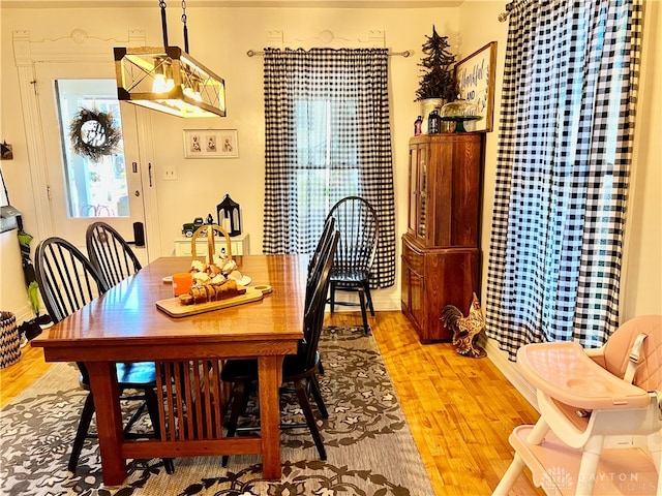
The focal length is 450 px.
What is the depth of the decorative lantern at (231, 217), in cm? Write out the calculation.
Edge pixels: (228, 193), (230, 236)
Actual size ~ 35.4 cm
Size in pixels = sqrt((230 - 228)**2 + (236 - 193)**2) = 43 px
Distance = focal length * actual size / size in pixels = 450 * 35.4 / 43 = 370.5 cm
